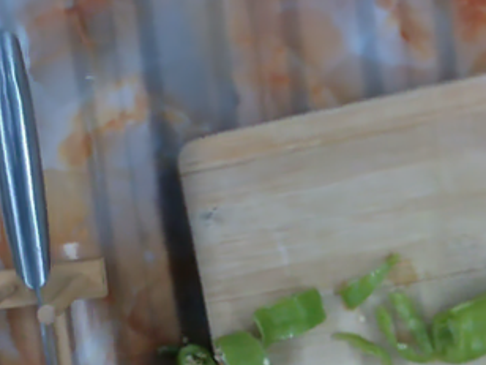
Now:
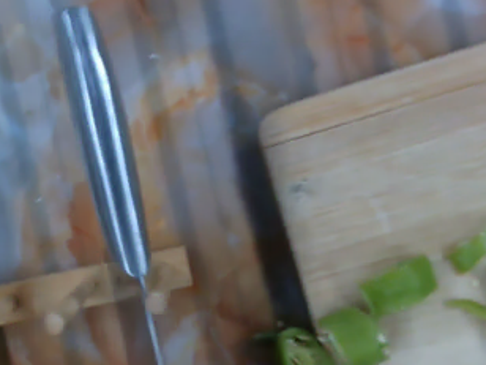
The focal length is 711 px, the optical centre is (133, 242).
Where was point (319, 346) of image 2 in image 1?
[215, 364]
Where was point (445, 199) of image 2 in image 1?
[342, 239]
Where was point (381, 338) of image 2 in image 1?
[266, 363]
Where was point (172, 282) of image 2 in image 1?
[85, 292]
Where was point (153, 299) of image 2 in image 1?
[44, 311]
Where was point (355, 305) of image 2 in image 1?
[249, 330]
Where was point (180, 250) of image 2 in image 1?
[98, 262]
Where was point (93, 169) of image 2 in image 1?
[2, 187]
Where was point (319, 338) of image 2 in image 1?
[215, 357]
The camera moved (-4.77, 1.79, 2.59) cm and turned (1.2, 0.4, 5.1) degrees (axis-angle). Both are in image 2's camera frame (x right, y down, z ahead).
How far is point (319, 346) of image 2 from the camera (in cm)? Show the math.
In image 1: (215, 364)
Lens distortion: small
Corrected for the turn = (215, 364) rotated by (-1.2, -0.4, -5.1) degrees = (221, 372)
Parallax in x = 221 - 319 = -98 px
Pixels from centre = 221 - 133 = 88 px
Depth = (focal length * move right - pixels from centre * move ahead) / parallax = (711 * (-4.77) - 88 * 2.59) / (-98) = (-3391.47 - 227.92) / (-98) = -3619.39 / (-98) = 36.9 cm
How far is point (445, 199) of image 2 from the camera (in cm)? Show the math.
In image 1: (342, 239)
Lens distortion: small
Corrected for the turn = (342, 239) rotated by (-1.2, -0.4, -5.1) degrees = (336, 236)
Parallax in x = 336 - 445 = -109 px
Pixels from centre = 336 - 133 = 203 px
Depth = (focal length * move right - pixels from centre * move ahead) / parallax = (711 * (-4.77) - 203 * 2.59) / (-109) = (-3391.47 - 525.77) / (-109) = -3917.24 / (-109) = 35.9 cm
